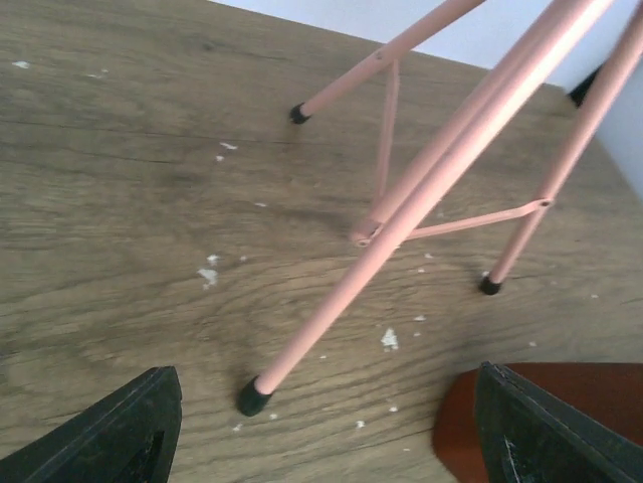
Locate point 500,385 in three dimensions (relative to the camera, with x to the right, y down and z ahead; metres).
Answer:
(0.036, 0.029, 0.081)

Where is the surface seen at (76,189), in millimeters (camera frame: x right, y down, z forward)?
(-193, -43, 302)

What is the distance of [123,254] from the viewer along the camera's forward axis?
292 millimetres

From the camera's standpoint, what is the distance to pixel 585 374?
0.269 metres

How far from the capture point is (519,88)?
0.166m

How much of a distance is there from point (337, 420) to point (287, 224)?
17.1cm

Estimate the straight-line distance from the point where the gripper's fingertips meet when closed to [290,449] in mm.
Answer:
208

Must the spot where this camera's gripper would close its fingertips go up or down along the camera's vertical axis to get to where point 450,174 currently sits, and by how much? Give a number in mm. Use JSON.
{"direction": "up", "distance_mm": 68}

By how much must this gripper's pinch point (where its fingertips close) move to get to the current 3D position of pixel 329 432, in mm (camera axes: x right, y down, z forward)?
(2, 103, 193)

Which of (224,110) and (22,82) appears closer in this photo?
(22,82)

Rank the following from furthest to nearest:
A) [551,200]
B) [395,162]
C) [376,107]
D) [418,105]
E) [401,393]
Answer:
[418,105] → [376,107] → [395,162] → [401,393] → [551,200]

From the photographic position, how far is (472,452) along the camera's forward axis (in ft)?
0.913

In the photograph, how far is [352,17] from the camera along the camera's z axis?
55.6cm

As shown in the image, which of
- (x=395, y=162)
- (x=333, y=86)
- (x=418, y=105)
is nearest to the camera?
(x=333, y=86)

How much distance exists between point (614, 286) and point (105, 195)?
0.613 metres

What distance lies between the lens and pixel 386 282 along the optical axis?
0.377 m

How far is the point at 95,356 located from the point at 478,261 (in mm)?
379

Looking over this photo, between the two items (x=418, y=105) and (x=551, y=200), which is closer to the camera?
(x=551, y=200)

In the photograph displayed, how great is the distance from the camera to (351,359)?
1.060ft

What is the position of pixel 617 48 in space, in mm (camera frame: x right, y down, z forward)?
(155, -104, 207)

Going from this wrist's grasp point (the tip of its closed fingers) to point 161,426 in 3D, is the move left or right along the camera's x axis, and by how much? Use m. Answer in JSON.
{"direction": "left", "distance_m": 0.036}

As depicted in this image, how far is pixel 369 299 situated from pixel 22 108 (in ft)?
1.088

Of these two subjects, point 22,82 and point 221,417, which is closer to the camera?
point 221,417

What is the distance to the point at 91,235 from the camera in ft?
0.949

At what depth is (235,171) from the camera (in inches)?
14.61

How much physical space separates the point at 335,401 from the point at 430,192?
0.618 ft

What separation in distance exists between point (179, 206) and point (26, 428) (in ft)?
0.591
